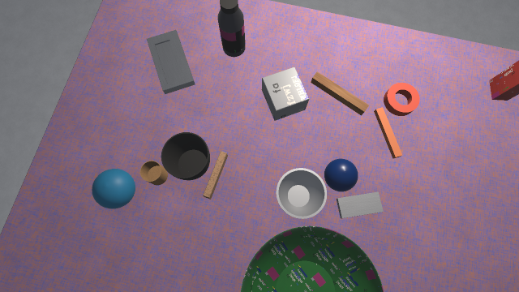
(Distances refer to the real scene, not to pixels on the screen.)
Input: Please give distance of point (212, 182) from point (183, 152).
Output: 3.2 inches
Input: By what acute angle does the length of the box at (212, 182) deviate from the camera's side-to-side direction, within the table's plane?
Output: 70 deg
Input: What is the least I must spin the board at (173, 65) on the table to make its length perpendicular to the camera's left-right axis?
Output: 22 deg
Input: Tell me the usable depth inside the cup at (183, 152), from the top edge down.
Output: 2.6 inches
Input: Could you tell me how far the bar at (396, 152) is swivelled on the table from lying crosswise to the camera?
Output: 74 deg
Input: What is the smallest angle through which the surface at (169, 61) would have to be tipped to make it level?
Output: 0 deg
